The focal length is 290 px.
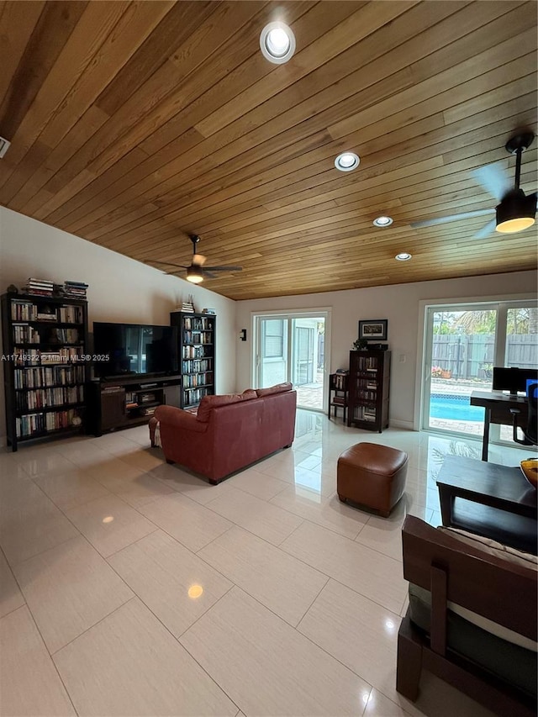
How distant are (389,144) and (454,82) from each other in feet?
1.58

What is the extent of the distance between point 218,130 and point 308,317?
13.3 ft

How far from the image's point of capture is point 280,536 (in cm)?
210

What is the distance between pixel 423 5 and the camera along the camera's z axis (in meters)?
1.28

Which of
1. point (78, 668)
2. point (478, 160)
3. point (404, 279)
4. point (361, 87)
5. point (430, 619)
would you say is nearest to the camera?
point (430, 619)

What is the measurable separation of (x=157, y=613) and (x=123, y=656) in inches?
8.6

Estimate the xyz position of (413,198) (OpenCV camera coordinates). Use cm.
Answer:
(130, -144, 260)

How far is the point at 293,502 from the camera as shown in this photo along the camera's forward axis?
2.55 metres

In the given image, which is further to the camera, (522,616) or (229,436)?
(229,436)

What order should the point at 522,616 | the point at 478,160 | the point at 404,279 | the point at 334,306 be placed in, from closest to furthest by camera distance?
the point at 522,616
the point at 478,160
the point at 404,279
the point at 334,306

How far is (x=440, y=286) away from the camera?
14.2 feet

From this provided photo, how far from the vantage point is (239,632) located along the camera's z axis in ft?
4.65

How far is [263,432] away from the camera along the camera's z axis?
328 cm

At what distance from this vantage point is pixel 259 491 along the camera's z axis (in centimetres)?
273

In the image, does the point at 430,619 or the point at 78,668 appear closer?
the point at 430,619

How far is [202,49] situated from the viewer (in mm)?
1548

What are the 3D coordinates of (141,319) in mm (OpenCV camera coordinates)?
(-2295, -697, 5191)

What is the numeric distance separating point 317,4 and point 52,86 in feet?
5.82

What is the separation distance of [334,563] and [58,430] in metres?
4.02

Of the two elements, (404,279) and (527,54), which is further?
(404,279)

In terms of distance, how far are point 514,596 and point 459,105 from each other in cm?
241

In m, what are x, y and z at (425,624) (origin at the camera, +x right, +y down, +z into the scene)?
(0.61, 1.03, 1.11)

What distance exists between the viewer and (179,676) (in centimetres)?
124
